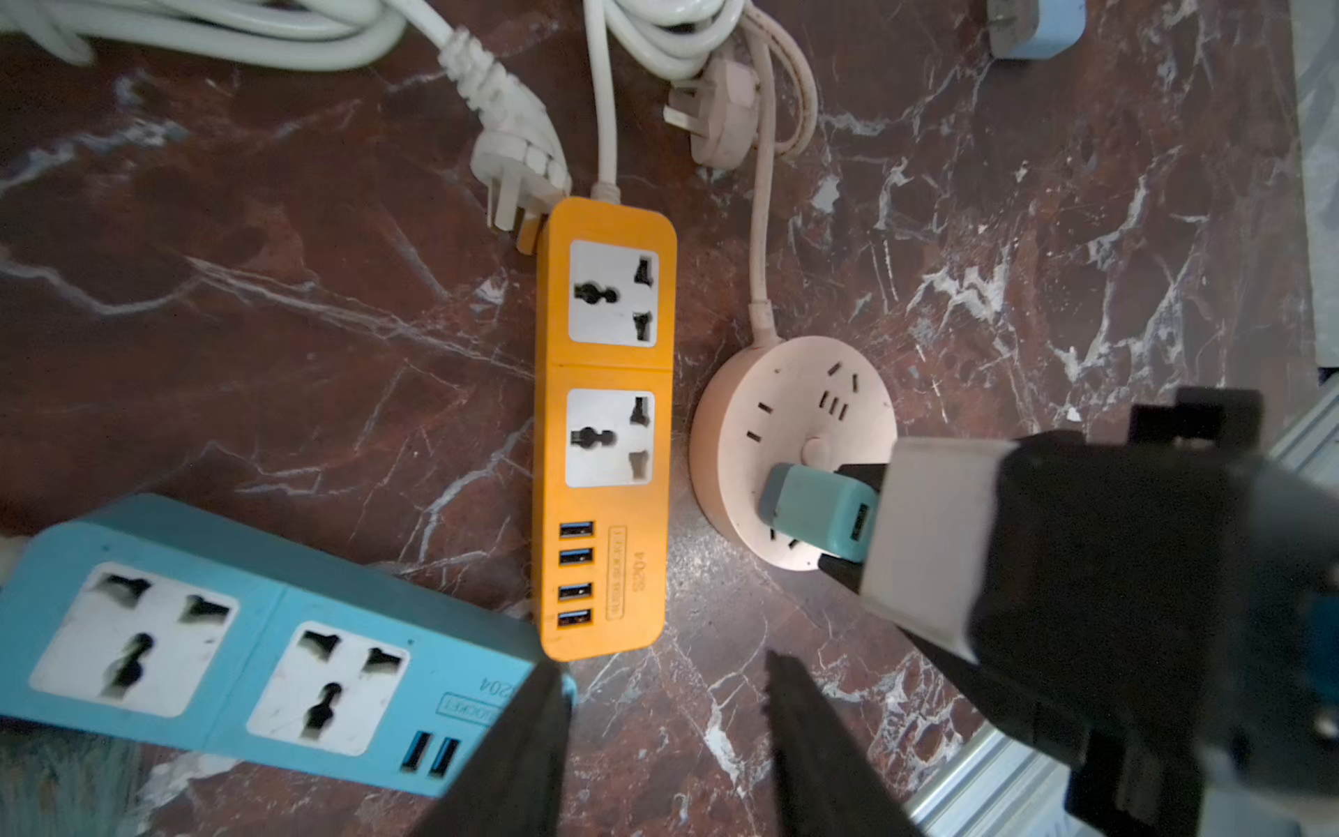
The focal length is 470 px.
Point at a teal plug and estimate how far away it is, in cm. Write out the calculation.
Pixel: (820, 507)
Endpoints: (808, 543), (832, 473)
Apparent span = sqrt((832 - 808)^2 + (543 - 473)^2) = 74 px
True span ≈ 2.5 cm
Depth = focal length * true span / apparent span = 470 * 2.5 / 74 = 15.9 cm
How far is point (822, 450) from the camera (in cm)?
21.3
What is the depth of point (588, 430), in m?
0.18
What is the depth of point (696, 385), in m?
0.22
